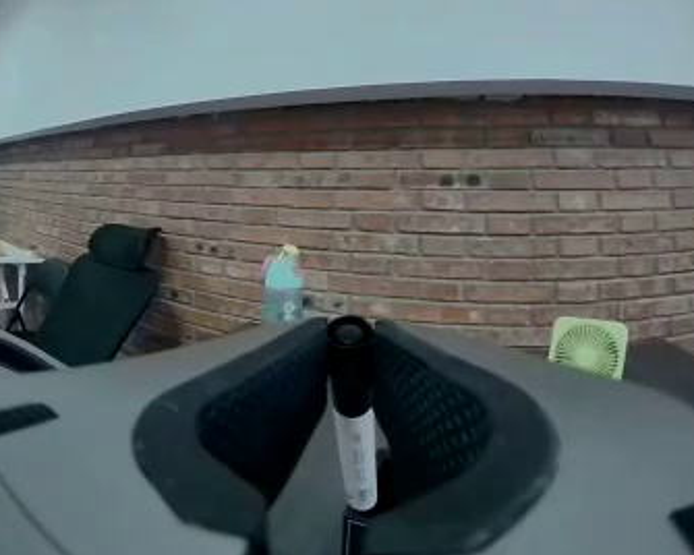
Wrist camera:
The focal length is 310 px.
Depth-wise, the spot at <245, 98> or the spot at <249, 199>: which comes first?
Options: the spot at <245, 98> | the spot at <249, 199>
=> the spot at <245, 98>
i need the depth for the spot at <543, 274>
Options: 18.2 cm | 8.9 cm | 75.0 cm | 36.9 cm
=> 75.0 cm
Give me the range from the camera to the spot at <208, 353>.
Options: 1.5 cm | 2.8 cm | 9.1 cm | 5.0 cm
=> 9.1 cm
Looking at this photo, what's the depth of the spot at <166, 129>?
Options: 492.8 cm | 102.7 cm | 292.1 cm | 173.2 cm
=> 102.7 cm
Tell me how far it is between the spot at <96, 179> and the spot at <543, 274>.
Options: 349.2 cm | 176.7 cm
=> 176.7 cm
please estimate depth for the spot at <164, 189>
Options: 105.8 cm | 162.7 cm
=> 105.8 cm
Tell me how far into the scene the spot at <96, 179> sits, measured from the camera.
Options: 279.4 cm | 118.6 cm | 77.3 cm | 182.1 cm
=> 118.6 cm
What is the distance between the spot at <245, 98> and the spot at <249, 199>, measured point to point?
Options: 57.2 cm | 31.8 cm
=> 31.8 cm
